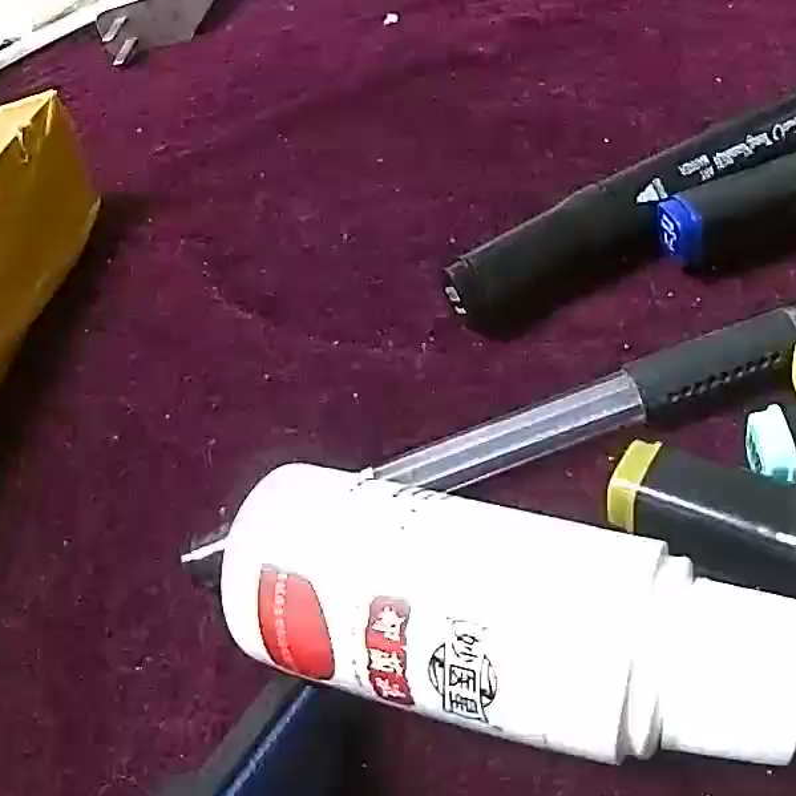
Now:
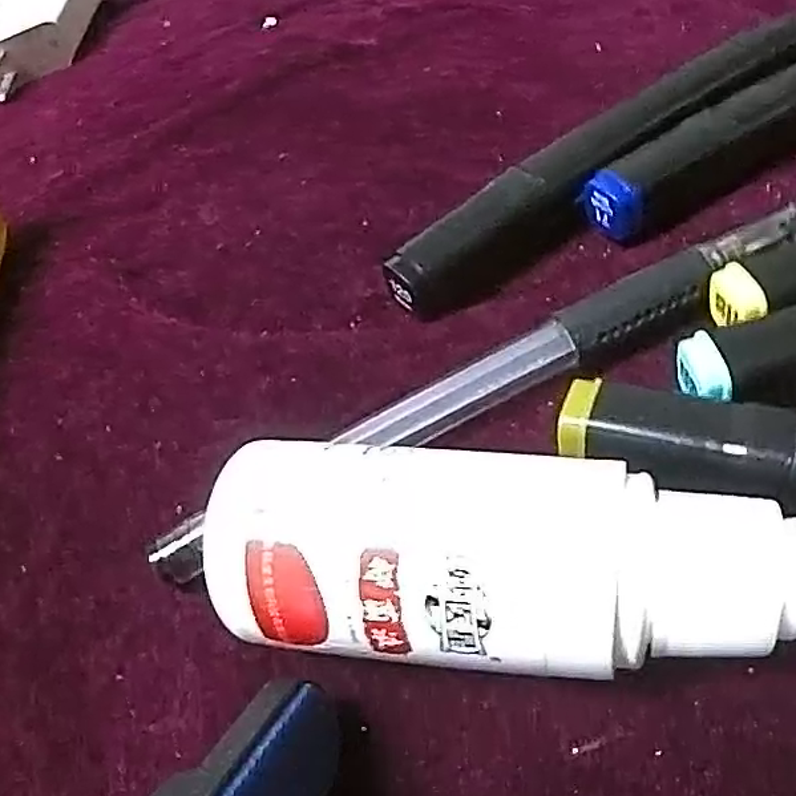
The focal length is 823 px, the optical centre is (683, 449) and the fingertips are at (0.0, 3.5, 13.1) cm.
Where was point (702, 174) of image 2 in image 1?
out of view
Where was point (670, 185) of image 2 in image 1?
[765, 235]
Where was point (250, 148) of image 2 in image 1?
[352, 147]
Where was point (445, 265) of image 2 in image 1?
[512, 290]
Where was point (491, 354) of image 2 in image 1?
[555, 398]
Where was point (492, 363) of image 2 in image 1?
[555, 409]
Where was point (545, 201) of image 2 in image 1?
[627, 234]
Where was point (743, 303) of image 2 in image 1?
out of view
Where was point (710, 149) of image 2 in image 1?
out of view
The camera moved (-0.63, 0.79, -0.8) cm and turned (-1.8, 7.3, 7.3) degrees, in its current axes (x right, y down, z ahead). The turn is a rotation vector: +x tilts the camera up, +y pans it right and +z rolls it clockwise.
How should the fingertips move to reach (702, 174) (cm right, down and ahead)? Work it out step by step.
In image 1: out of view, so can't triangulate
Depth by eye ≈ 17.2 cm
Right of the camera ≈ 0.4 cm
Down from the camera ≈ -6.0 cm
Offset = (right, down, depth) - fingertips = (0.4, -6.0, 17.2) - (0.0, 3.5, 13.1) = (0.4, -9.5, 4.1) cm
Between the fingers? no
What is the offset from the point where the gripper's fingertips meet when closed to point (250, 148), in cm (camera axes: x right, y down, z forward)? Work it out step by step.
In image 1: (352, 147)
Lens distortion: too large to triangulate
Depth by eye ≈ 19.3 cm
Right of the camera ≈ -11.9 cm
Down from the camera ≈ -8.3 cm
Offset = (right, down, depth) - fingertips = (-11.9, -8.3, 19.3) - (0.0, 3.5, 13.1) = (-11.9, -11.8, 6.2) cm
Between the fingers? no
